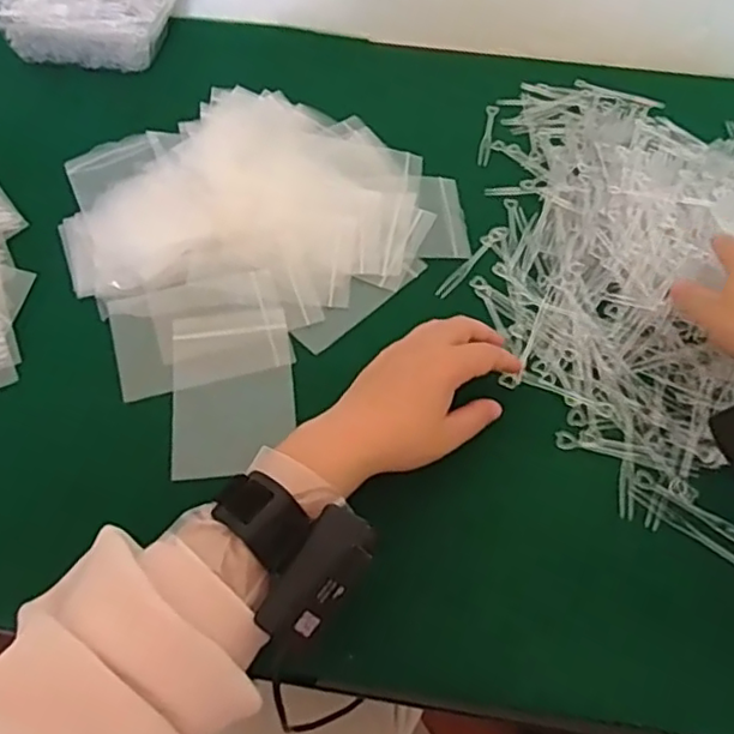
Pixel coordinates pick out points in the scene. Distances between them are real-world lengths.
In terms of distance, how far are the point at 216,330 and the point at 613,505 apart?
288mm

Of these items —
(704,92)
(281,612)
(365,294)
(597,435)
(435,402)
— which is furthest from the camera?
(704,92)

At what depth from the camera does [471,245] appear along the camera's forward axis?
0.574 metres

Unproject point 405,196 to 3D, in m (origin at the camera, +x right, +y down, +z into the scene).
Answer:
(0.030, -0.139, 0.575)

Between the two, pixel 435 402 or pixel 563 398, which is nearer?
pixel 435 402

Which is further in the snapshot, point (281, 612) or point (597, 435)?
point (597, 435)

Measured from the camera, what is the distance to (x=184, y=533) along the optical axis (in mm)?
383

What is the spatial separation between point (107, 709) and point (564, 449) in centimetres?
31.4

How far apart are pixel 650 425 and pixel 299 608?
27.1 cm

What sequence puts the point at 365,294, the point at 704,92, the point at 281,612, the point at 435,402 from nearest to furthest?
the point at 281,612 < the point at 435,402 < the point at 365,294 < the point at 704,92

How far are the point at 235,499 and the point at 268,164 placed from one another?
0.307 m

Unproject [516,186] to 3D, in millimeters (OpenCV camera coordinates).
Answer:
(126, -156, 614)

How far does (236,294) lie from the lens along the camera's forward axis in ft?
1.712

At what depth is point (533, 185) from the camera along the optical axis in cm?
61.0

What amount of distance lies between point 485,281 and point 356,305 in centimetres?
10.3

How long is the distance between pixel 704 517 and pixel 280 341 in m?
0.295

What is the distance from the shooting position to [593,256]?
0.560 m

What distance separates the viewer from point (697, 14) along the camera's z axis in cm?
68.7

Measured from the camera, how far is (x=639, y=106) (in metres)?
0.681

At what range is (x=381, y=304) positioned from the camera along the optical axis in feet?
1.770

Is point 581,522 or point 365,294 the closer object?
point 581,522

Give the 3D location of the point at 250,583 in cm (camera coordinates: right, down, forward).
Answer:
(-6.1, 11.0, 37.1)

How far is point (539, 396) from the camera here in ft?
1.640
